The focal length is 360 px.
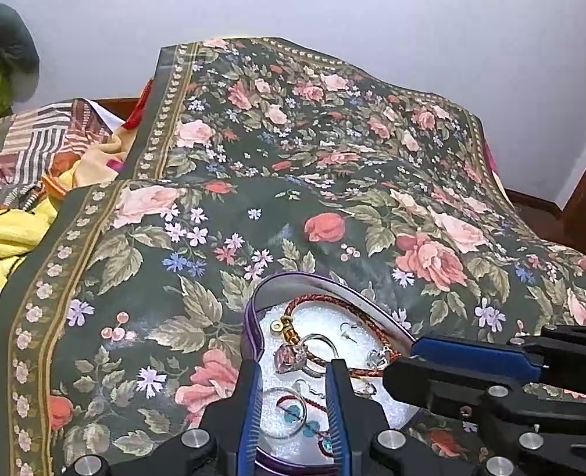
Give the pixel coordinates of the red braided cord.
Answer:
(324, 306)

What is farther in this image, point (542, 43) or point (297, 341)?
point (542, 43)

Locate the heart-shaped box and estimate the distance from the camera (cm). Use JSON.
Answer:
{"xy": [257, 314], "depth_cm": 17.0}

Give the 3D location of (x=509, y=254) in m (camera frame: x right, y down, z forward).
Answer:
(0.196, 0.010, 0.282)

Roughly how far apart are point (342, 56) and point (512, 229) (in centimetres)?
110.0

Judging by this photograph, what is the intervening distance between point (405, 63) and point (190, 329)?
1.548 m

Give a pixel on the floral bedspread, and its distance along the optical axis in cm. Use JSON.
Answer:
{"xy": [156, 279], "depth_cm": 19.4}

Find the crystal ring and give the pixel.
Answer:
(292, 358)

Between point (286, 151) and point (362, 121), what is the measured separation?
0.599ft

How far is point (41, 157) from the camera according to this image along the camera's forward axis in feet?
2.121

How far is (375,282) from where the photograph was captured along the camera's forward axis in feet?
0.714

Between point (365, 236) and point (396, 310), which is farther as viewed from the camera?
point (365, 236)

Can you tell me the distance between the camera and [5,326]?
0.502 ft

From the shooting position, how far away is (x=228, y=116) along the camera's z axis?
0.510 metres

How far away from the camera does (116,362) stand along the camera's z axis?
151mm

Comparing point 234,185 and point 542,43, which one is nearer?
point 234,185

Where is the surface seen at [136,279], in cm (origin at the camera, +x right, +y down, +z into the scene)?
(-9.0, 2.2, 19.1)

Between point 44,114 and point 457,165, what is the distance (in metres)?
1.009

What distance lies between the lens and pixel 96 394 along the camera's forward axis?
13.4cm

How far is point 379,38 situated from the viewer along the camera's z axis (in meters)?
1.297

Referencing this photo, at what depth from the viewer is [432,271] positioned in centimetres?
22.9
